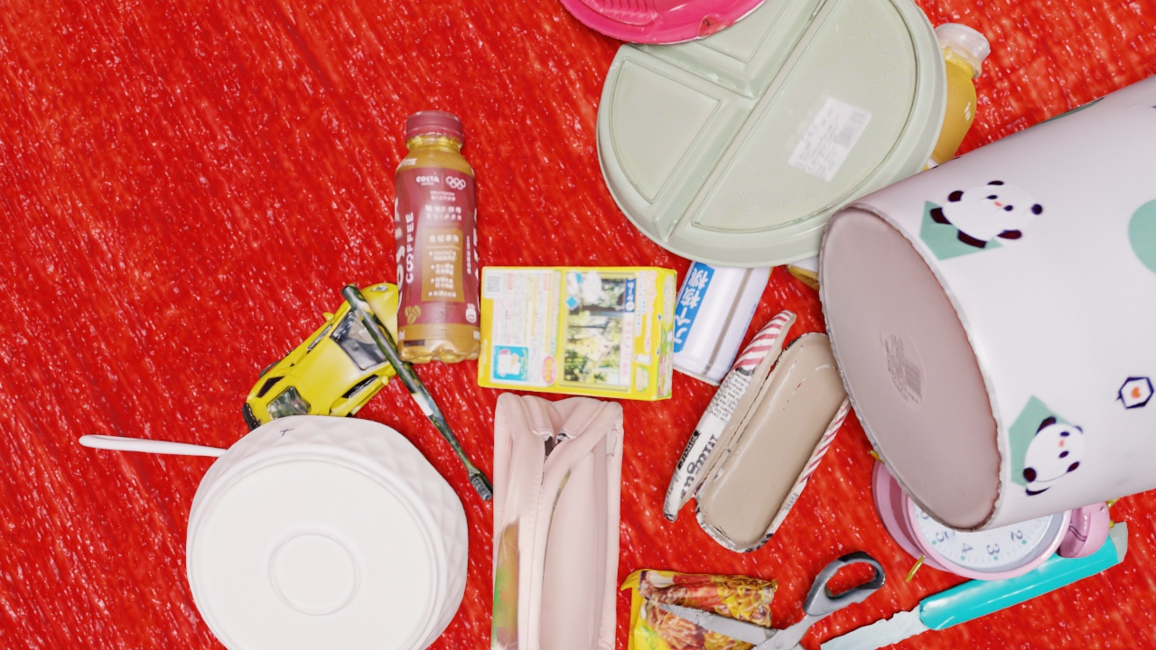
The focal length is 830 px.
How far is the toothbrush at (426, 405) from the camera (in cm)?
58.9
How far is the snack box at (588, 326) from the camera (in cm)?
57.0
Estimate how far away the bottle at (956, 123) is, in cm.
55.0
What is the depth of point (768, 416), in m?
0.515
